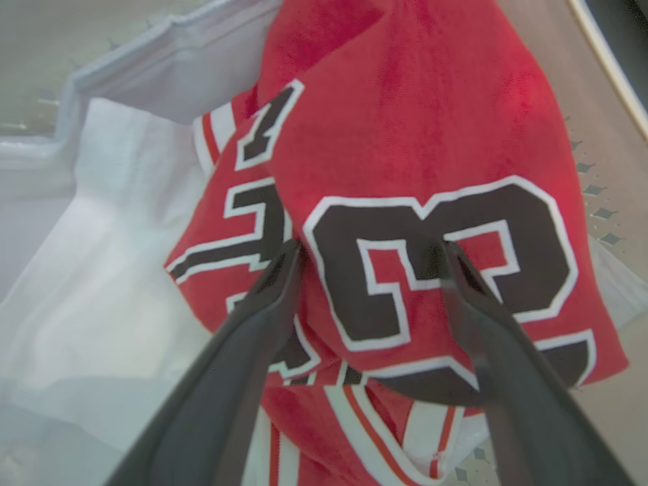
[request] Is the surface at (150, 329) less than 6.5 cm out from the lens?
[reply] no
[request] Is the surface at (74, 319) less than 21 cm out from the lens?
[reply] yes
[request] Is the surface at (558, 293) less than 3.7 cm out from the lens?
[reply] no
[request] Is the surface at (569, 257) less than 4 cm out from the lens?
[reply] no
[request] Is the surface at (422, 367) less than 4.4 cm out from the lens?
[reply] no
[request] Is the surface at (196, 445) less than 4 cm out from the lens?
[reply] no
